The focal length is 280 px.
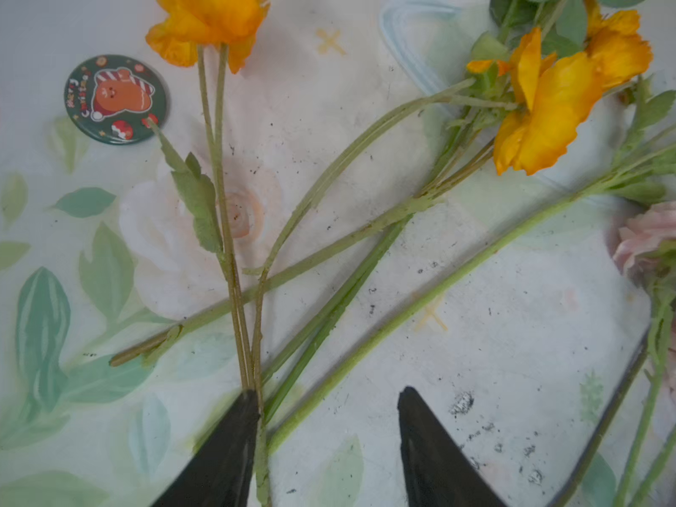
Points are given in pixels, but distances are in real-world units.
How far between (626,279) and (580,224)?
0.057 m

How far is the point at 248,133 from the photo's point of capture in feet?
0.572

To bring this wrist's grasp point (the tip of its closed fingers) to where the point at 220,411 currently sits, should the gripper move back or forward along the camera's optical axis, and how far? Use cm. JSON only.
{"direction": "forward", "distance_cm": 6.0}

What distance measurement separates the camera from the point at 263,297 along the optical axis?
0.164m

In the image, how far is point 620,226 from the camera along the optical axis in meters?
0.243

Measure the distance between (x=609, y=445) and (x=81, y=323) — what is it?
34.9 centimetres

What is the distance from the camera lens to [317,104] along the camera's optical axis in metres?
0.187

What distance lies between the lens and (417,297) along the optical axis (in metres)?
0.190

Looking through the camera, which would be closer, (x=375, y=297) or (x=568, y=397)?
(x=375, y=297)

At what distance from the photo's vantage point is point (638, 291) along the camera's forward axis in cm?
23.9

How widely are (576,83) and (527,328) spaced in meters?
0.147

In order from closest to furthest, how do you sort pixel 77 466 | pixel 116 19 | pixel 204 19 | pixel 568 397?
pixel 204 19 < pixel 77 466 < pixel 116 19 < pixel 568 397

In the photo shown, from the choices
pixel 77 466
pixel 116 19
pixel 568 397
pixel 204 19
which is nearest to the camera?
pixel 204 19

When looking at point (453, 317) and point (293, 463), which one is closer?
point (293, 463)

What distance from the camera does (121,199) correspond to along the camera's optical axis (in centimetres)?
15.4

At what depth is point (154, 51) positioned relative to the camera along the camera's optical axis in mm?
164

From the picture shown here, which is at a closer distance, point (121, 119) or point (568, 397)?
point (121, 119)

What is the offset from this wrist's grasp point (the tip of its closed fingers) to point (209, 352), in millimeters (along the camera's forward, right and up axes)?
(62, -68, -3)

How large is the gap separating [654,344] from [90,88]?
0.409 meters

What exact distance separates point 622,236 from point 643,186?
0.042m

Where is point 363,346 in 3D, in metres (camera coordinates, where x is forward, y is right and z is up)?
(0.177, 0.015, -0.053)

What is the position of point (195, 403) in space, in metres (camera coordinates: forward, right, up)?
(0.153, -0.077, -0.076)

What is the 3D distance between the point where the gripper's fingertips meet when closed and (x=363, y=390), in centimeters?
8.8

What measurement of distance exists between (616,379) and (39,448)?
0.364m

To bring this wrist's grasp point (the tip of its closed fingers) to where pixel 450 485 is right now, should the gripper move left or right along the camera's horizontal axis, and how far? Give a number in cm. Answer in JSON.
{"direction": "right", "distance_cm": 2.7}

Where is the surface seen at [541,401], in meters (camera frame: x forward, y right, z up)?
(0.206, 0.141, -0.096)

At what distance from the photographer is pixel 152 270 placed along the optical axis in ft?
0.506
